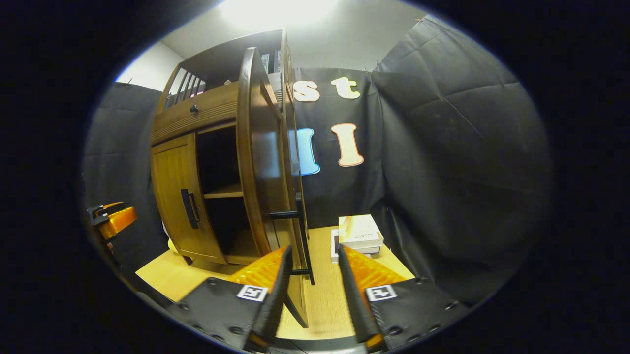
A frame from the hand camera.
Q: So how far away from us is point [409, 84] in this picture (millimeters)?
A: Somewhere near 587 millimeters.
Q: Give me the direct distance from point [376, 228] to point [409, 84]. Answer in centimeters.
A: Close to 85.1 centimeters.
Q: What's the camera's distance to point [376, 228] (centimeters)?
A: Point [376, 228] sits about 59.3 centimeters away.
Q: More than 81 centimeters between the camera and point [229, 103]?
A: no
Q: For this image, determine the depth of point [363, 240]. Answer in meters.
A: Looks like 0.532 meters.
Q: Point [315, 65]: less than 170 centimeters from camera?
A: yes
